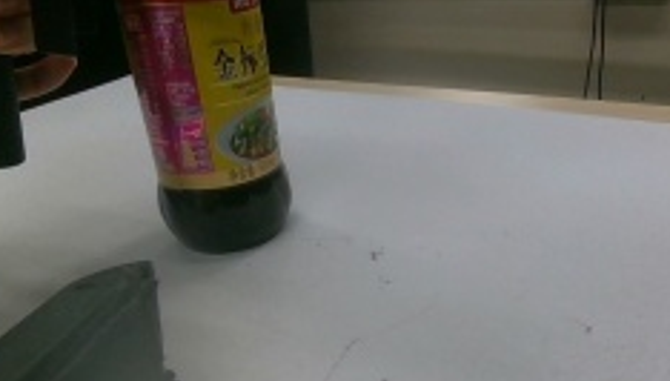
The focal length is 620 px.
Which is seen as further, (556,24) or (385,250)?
(556,24)

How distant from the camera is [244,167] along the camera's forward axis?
29.2 centimetres

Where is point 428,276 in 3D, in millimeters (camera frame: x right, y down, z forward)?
(41, 38, 266)

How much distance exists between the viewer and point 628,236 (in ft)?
0.903

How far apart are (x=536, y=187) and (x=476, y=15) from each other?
4.358 feet

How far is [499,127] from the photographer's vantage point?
429 millimetres

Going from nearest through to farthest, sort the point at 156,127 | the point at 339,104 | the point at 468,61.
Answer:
1. the point at 156,127
2. the point at 339,104
3. the point at 468,61

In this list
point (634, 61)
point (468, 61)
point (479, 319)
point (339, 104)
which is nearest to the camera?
point (479, 319)

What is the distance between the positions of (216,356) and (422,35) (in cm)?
153.7

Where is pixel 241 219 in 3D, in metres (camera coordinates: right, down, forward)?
(-0.043, 0.014, 0.298)

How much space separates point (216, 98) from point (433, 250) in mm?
118

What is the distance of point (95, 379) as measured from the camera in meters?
0.073

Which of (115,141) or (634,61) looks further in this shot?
(634,61)

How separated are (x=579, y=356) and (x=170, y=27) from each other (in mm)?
203

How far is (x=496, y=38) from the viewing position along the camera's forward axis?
1558 mm

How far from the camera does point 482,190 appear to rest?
339mm

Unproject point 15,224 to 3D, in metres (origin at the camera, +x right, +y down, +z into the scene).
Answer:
(-0.184, 0.021, 0.372)

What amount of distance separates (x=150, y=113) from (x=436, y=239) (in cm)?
14.2

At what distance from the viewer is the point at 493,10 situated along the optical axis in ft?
5.033

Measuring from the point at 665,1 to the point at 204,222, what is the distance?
1.372 meters

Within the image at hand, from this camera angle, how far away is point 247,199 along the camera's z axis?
0.297 m

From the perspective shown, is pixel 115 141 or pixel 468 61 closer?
pixel 115 141

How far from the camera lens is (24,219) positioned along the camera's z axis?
1.244 ft
